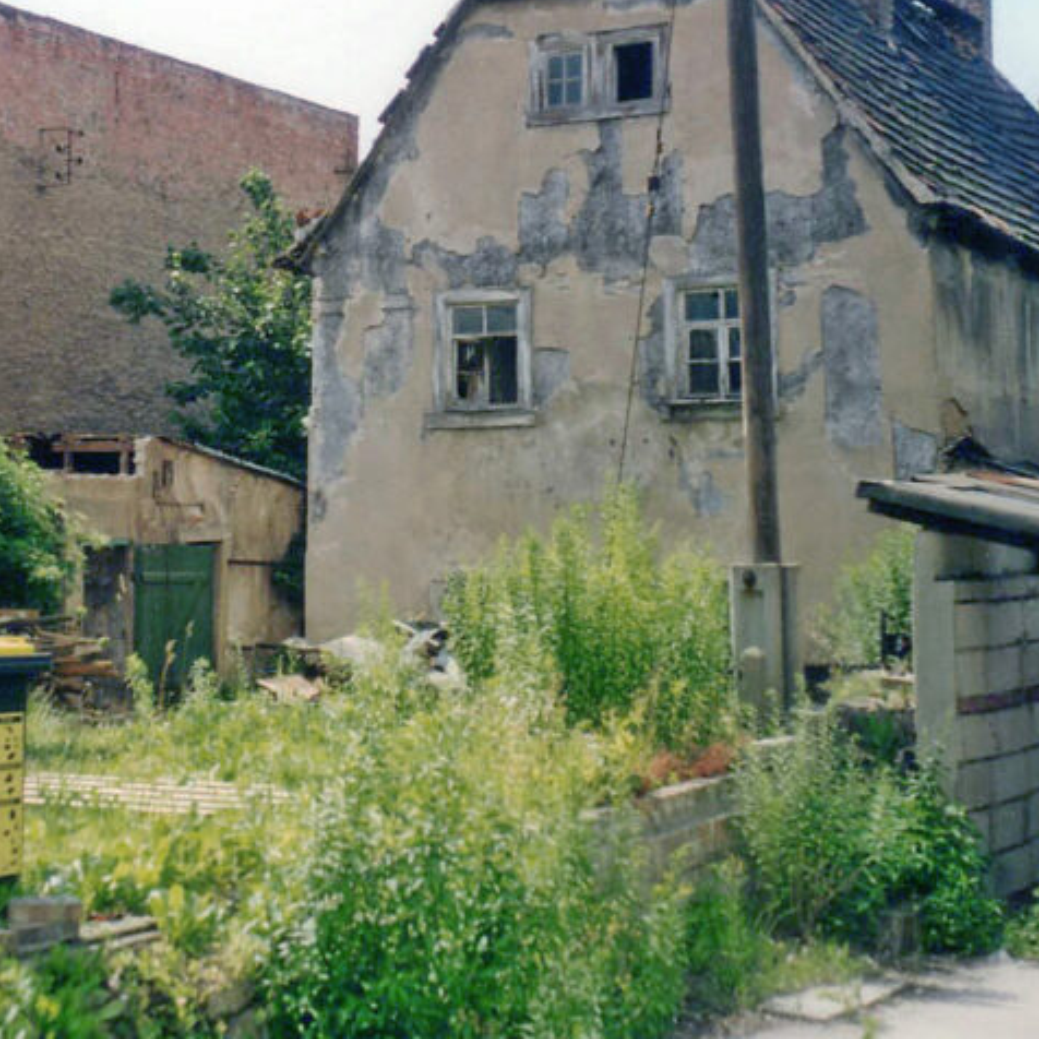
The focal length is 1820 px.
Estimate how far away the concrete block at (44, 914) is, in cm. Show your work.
Edge pixels: (6, 917), (82, 917)
True span ≈ 27.4 cm
Apparent span = 82 − 6 = 76 px
Distance from the camera = focal length × true span ÷ apparent span = 1820 × 27.4 ÷ 76 = 656.2 cm
